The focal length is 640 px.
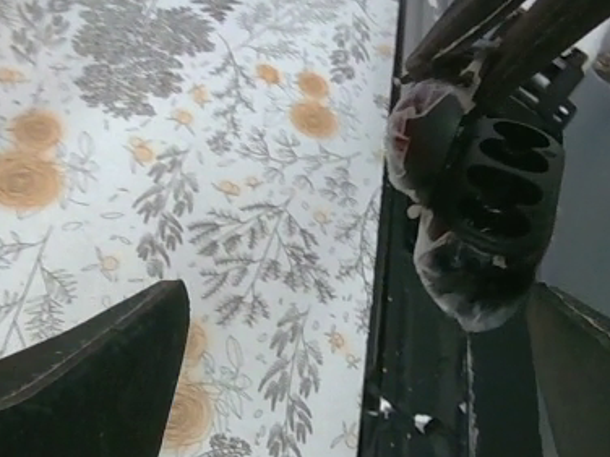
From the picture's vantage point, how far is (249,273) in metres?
0.42

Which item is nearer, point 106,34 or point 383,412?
point 383,412

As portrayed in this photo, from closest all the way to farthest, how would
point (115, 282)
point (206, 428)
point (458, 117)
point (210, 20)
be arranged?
point (458, 117)
point (206, 428)
point (115, 282)
point (210, 20)

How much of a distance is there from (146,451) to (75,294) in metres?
0.27

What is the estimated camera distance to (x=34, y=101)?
44.1 cm

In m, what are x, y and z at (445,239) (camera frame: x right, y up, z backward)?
(0.026, -0.002, -0.116)

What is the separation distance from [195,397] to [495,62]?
0.29 meters

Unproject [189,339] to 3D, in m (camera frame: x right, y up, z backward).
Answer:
(-0.067, -0.065, -0.381)

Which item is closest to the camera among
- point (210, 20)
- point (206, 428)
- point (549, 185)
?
point (549, 185)

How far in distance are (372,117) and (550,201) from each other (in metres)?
0.43

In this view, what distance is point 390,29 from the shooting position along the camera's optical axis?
2.052 feet

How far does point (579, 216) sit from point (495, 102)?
481 mm

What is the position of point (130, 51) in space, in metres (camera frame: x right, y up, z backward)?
(-0.132, 0.135, -0.496)

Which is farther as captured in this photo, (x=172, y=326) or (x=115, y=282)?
(x=115, y=282)

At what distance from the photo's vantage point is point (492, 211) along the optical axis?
0.397 feet

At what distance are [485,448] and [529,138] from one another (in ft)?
1.02

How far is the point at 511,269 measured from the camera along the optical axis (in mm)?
114

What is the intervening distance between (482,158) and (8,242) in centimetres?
32.4

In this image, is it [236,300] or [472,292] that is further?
[236,300]

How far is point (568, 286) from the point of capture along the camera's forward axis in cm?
51.1

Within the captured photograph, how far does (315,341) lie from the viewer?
1.331 feet

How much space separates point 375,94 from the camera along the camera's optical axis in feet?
1.84

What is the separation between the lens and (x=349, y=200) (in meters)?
0.48
